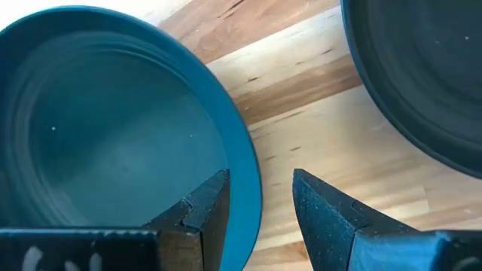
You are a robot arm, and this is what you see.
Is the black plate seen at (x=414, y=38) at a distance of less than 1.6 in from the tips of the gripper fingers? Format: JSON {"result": false}
